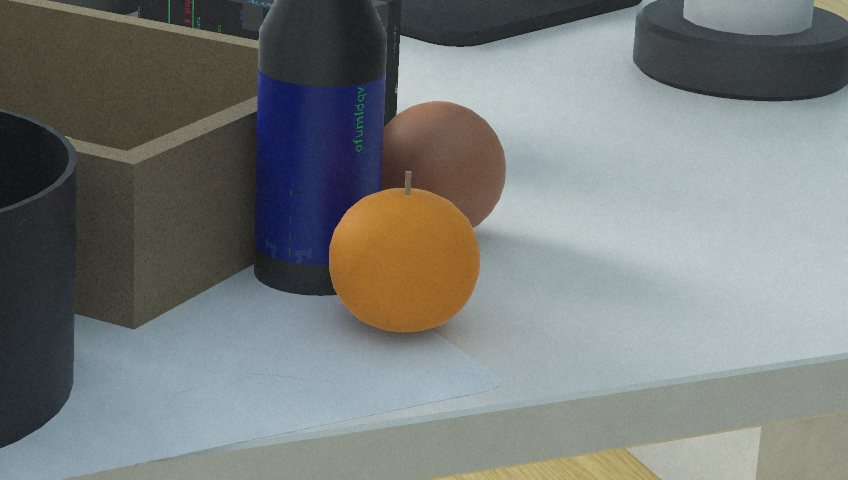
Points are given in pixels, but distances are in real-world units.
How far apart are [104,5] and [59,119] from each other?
0.27 metres

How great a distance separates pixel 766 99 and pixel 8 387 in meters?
0.63

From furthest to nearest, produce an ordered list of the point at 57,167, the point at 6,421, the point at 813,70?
the point at 813,70 > the point at 57,167 > the point at 6,421

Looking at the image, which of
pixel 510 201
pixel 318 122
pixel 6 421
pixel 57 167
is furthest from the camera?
pixel 510 201

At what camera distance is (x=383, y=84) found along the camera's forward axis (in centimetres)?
93.3

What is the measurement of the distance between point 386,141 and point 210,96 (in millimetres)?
122

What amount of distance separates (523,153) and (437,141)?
17.8 centimetres

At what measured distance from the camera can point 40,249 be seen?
776mm

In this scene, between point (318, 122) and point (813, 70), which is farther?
point (813, 70)

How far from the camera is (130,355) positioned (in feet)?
2.86

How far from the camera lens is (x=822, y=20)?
133.3cm

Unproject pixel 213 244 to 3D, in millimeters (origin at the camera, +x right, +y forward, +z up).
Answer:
(-95, 942, -2)

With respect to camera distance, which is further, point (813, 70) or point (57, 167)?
point (813, 70)

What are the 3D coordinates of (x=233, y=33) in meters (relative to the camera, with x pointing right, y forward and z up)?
(-0.106, 1.160, 0.115)

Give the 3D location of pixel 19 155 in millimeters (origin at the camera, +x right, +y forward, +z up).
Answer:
(-168, 865, 35)

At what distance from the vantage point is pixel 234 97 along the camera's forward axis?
106.8 centimetres

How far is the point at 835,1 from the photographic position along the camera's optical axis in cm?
565.2

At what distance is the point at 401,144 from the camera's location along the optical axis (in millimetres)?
991

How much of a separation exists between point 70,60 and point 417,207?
0.30m

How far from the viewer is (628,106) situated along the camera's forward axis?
1.25 meters

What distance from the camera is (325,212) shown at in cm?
93.1

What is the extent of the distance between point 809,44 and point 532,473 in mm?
1687

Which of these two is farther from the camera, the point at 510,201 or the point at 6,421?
the point at 510,201
